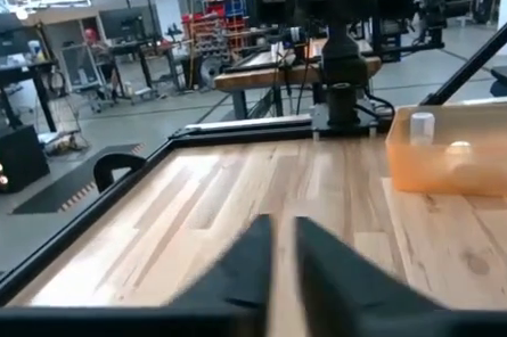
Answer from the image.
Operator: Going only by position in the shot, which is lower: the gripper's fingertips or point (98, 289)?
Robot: point (98, 289)
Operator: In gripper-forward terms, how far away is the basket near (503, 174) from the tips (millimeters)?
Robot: 305
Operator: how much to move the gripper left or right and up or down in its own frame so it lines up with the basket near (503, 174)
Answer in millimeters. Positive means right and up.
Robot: 281, -94
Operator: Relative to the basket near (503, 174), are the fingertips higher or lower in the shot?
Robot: lower
